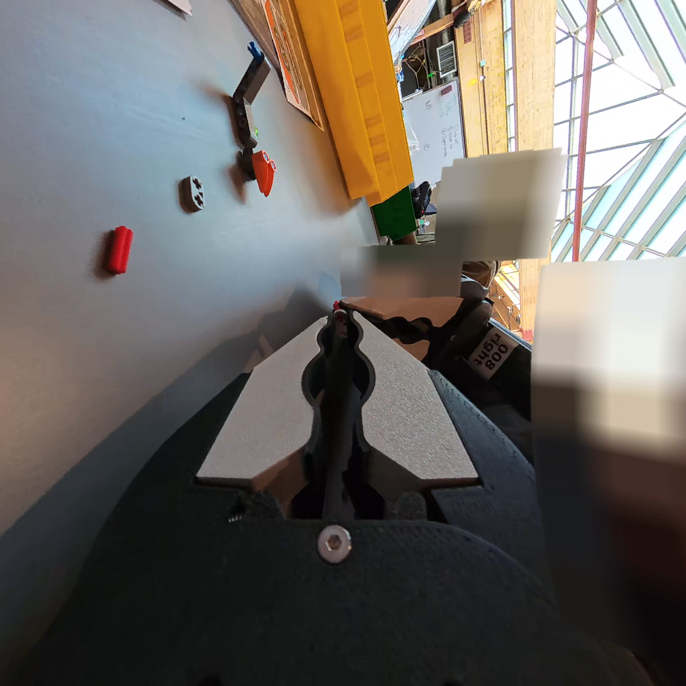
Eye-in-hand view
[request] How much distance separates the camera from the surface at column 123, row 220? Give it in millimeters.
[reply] 98 millimeters
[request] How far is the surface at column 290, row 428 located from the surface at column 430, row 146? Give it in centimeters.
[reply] 408.7 centimeters
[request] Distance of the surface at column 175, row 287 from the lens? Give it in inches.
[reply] 4.4 inches
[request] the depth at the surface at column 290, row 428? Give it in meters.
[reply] 0.076 meters
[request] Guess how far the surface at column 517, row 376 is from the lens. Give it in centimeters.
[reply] 22.5 centimeters
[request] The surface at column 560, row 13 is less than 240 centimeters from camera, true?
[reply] no
